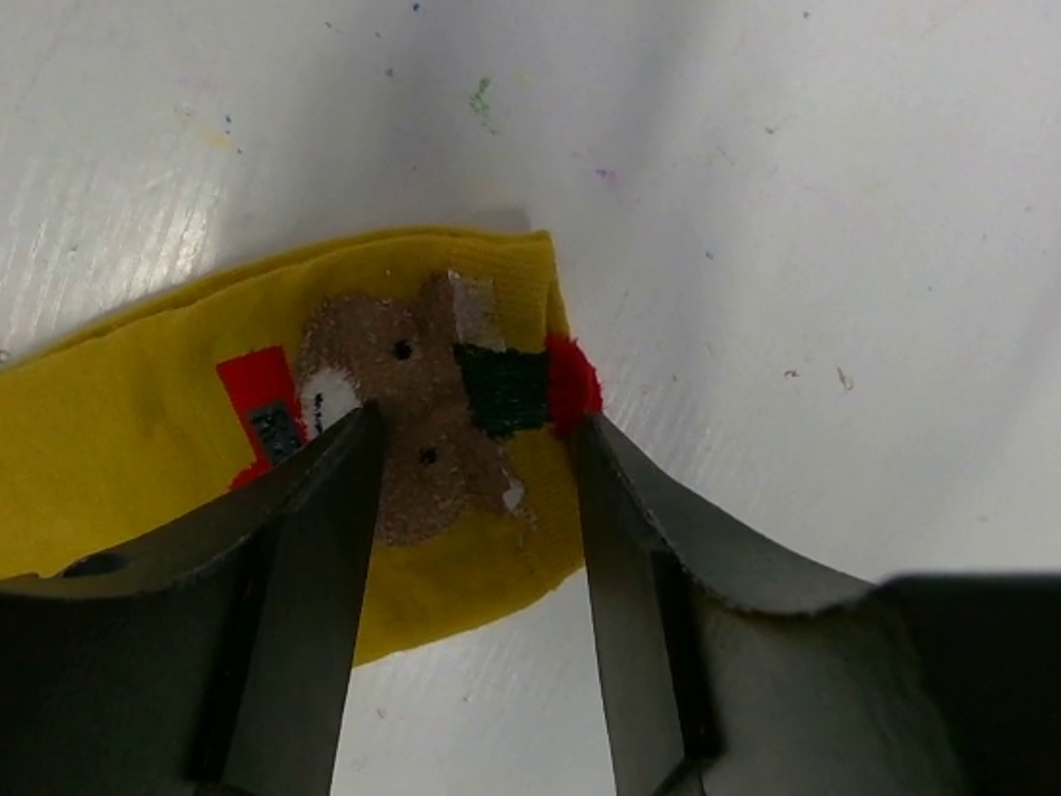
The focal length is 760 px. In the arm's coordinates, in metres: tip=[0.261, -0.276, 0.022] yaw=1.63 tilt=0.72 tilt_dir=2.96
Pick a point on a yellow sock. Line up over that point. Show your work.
Yellow sock: at (31, 468)
Where the gripper would land: (477, 426)
Error right in the picture ≈ -0.079 m
Error up in the picture ≈ -0.002 m
Picture right, in the arm's axes = (cos(yaw), sin(yaw)) = (cos(1.63), sin(1.63)) = (-0.059, 0.998)
Picture up, in the arm's axes = (-sin(yaw), cos(yaw)) = (-0.998, -0.059)
Move = error right * picture right + error up * picture up = -0.079 * (-0.059, 0.998) + (-0.002) * (-0.998, -0.059) = (0.007, -0.079) m
Target = tip + move = (0.261, -0.276) + (0.007, -0.079) = (0.268, -0.355) m
Distance to move = sqrt(0.007^2 + (-0.079)^2) = 0.079 m
Lined up before moving (within 0.02 m)? 0.079 >= 0.02, so no
